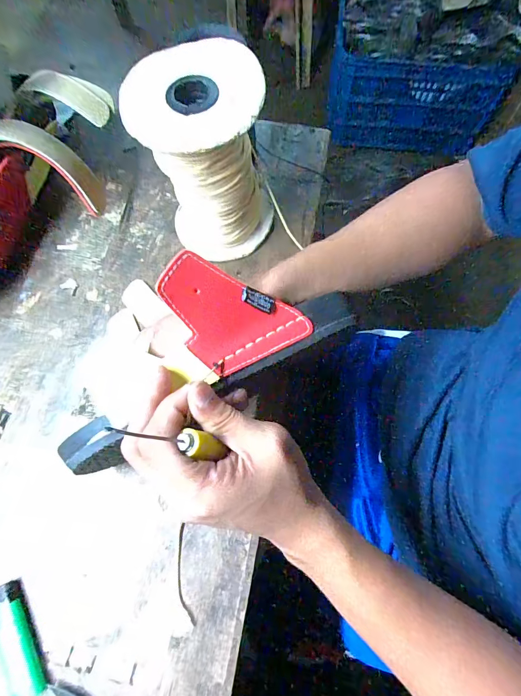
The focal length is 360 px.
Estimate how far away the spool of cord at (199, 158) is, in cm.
31.2
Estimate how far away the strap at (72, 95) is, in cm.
32.4
